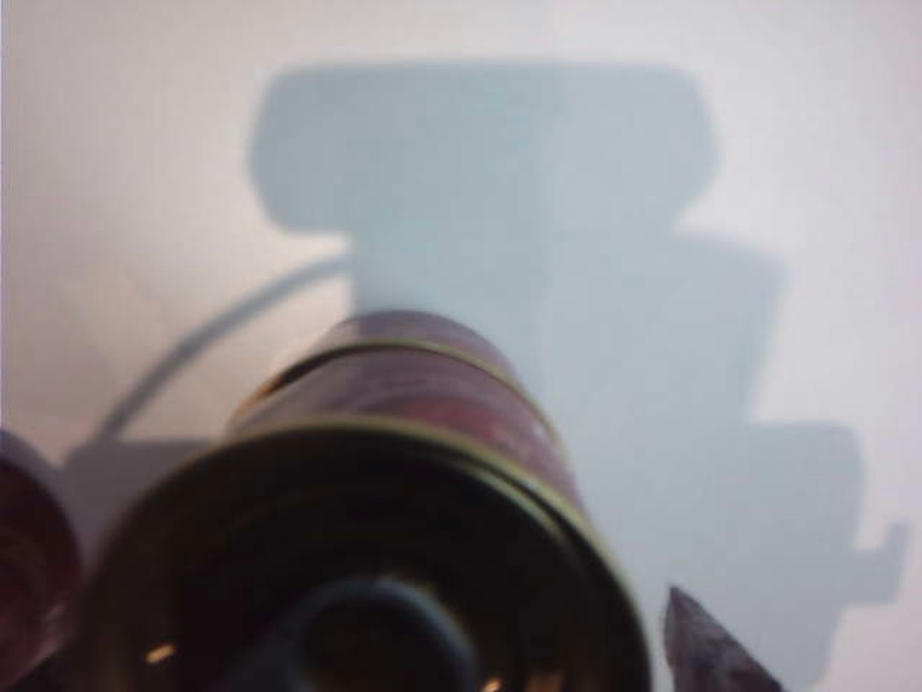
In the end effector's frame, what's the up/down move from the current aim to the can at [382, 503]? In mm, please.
up: 37 mm
